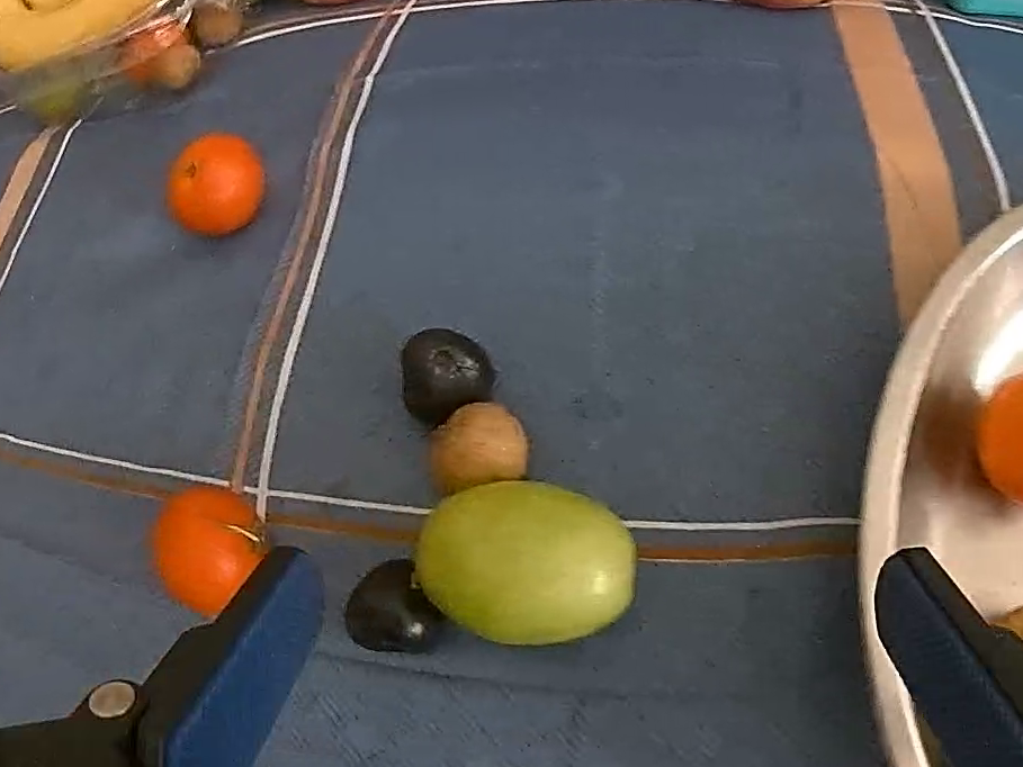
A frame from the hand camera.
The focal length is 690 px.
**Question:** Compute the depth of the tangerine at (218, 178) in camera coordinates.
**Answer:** 0.214 m.

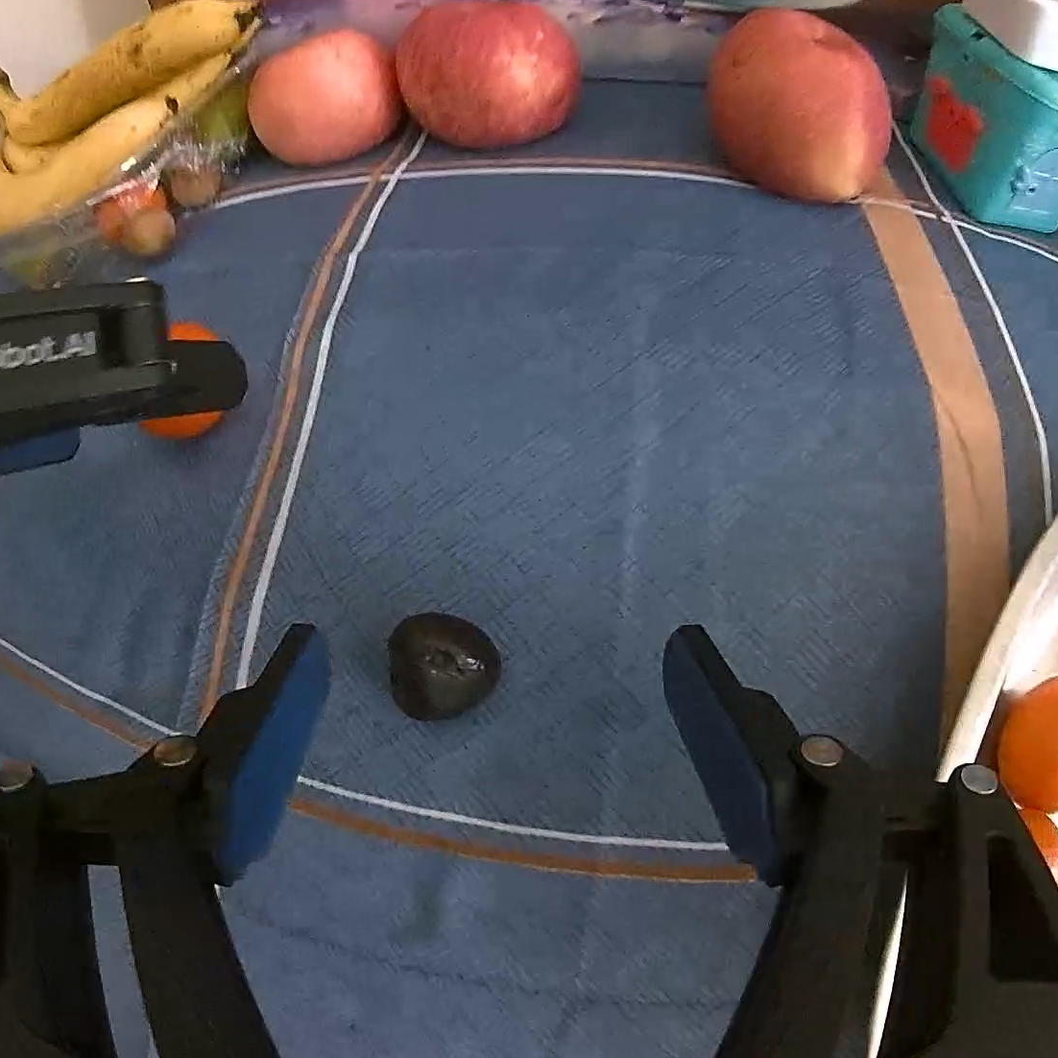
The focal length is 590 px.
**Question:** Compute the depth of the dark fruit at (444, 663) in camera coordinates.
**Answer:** 0.122 m.

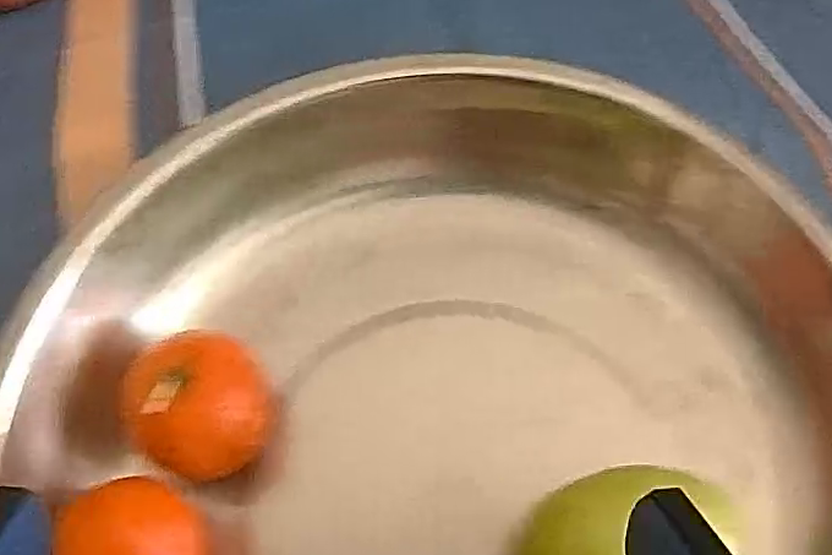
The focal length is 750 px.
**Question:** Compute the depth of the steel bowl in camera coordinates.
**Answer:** 0.200 m.

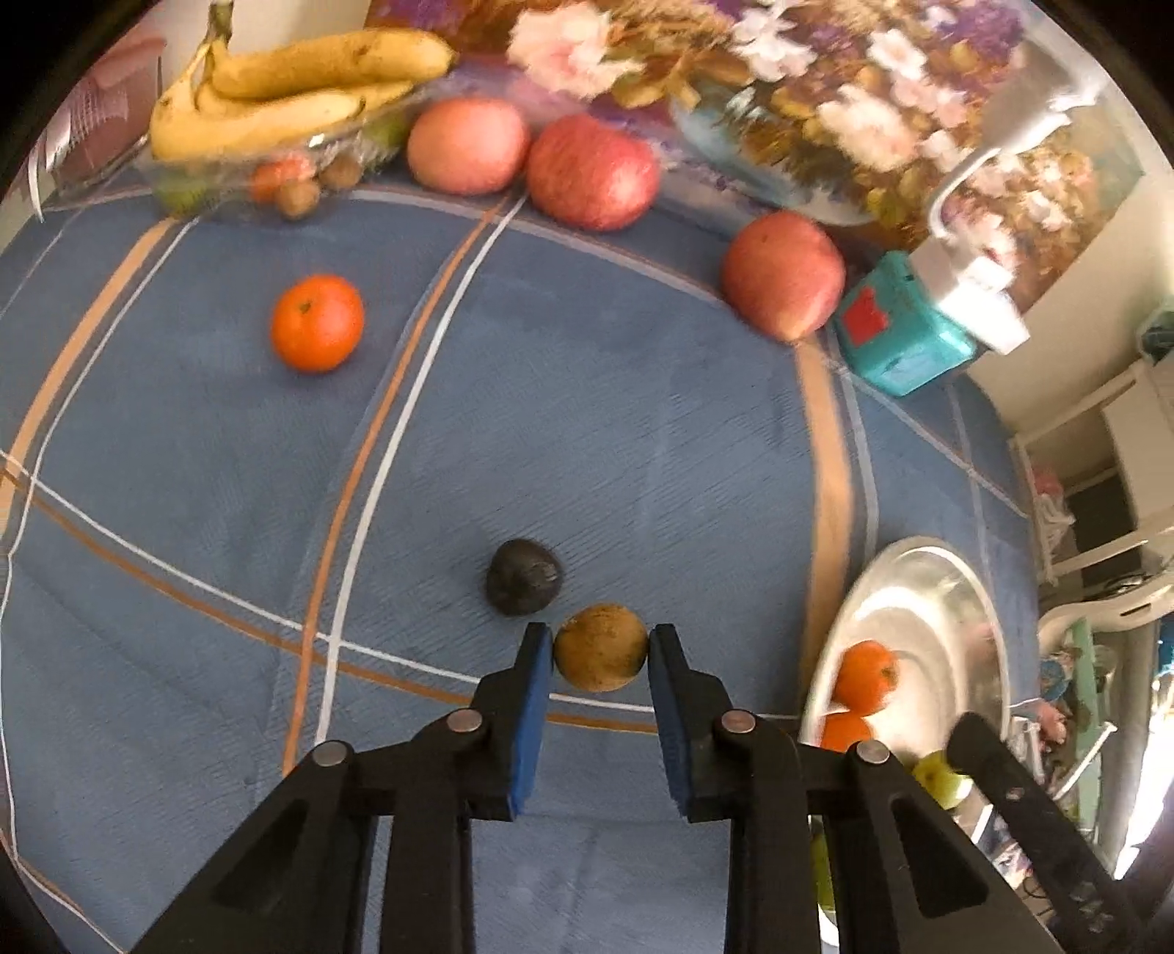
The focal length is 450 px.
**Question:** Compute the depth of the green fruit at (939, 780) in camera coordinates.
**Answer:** 0.157 m.

